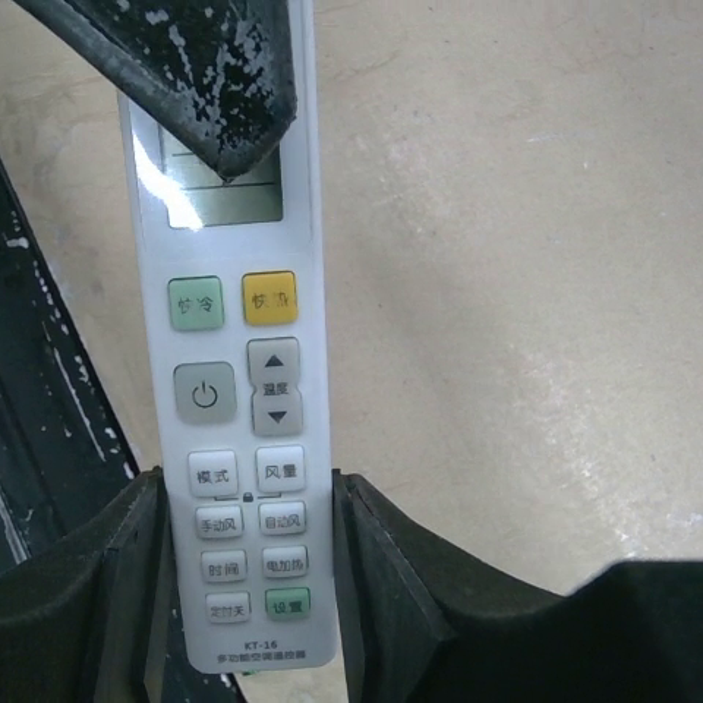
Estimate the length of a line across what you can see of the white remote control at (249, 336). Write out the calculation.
Physical span ≈ 3.4 cm
Endpoints: (148, 342), (325, 333)
Span in the image = √((325 − 148)² + (342 − 333)²) = 177 px
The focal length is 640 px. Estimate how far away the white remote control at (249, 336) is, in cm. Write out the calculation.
Depth = focal length × physical span / span in the image = 640 × 3.4 / 177 = 12.3 cm
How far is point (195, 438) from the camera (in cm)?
12.8
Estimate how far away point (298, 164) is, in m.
0.114
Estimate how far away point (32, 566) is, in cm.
8.7
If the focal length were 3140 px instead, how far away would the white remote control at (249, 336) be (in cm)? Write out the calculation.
Depth = focal length × physical span / span in the image = 3140 × 3.4 / 177 = 60.3 cm
